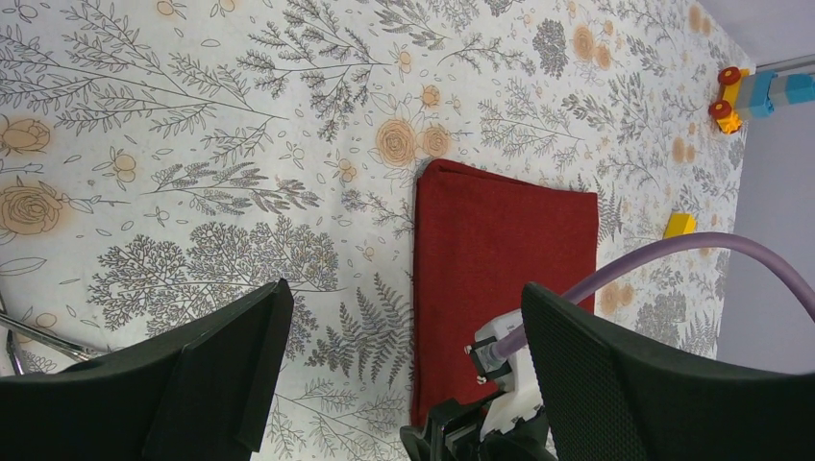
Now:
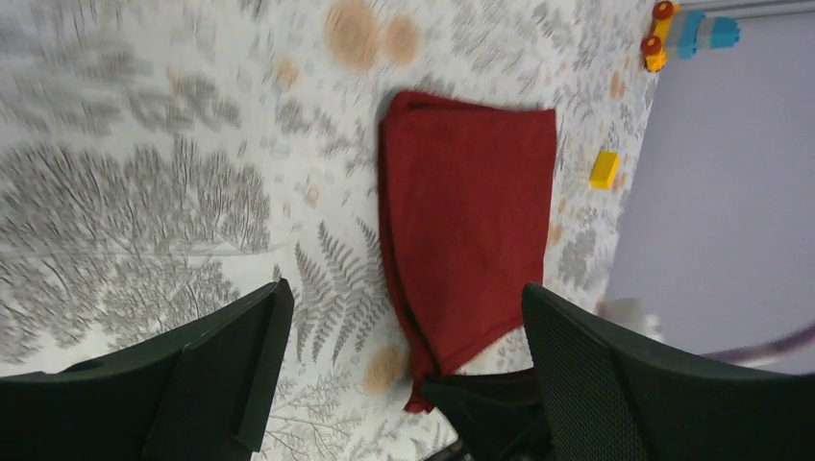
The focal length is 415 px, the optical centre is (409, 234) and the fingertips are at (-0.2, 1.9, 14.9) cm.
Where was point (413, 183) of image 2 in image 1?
[443, 231]
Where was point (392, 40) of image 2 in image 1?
[428, 141]
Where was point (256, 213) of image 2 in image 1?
[328, 263]
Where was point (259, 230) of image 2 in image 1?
[330, 275]
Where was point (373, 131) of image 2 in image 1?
[413, 199]
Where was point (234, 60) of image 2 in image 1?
[315, 166]
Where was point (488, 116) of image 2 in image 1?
[520, 186]
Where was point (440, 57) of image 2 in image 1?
[472, 147]
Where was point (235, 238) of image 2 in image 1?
[314, 280]
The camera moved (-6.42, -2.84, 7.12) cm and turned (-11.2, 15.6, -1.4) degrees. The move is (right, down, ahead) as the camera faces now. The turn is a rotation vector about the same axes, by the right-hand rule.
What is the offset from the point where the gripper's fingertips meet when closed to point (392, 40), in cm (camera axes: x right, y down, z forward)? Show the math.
Same point in image 1: (428, 141)
Lens distortion: small
Without the rotation = (428, 141) rotated by (11.2, -15.6, 1.4) degrees = (314, 46)
Parallax in x = 314 - 392 = -78 px
Pixels from centre = 314 - 409 = -95 px
Depth = (focal length × move right - pixels from centre × move ahead) / parallax = (415 × (-6.42) - (-95) × 7.12) / (-78) = (-2664.3 - (-676.4)) / (-78) = -1987.9 / (-78) = 25.5 cm
Right of the camera = (x - centre x) × depth / focal length = (392 - 409) × 25.5 / 415 = -1.0 cm
Down from the camera = (y - centre y) × depth / focal length = (40 - 234) × 25.5 / 415 = -11.9 cm
From the fingertips = (right, down, depth) - fingertips = (-1.0, -11.9, 25.5) - (-0.2, 1.9, 14.9) = (-0.8, -13.8, 10.6) cm
Between the fingers? no
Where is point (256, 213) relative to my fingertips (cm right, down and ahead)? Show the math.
Same point in image 1: (328, 263)
Lens distortion: small
Without the rotation = (328, 263) rotated by (11.2, -15.6, 1.4) degrees = (200, 176)
Parallax in x = 200 - 256 = -56 px
Pixels from centre = 200 - 409 = -209 px
Depth = (focal length × move right - pixels from centre × move ahead) / parallax = (415 × (-6.42) - (-209) × 7.12) / (-56) = (-2664.3 - (-1488.08)) / (-56) = -1176.22 / (-56) = 21.0 cm
Right of the camera = (x - centre x) × depth / focal length = (256 - 409) × 21.0 / 415 = -7.7 cm
Down from the camera = (y - centre y) × depth / focal length = (213 - 234) × 21.0 / 415 = -1.1 cm
From the fingertips = (right, down, depth) - fingertips = (-7.7, -1.1, 21.0) - (-0.2, 1.9, 14.9) = (-7.5, -3.0, 6.1) cm
Between the fingers? no
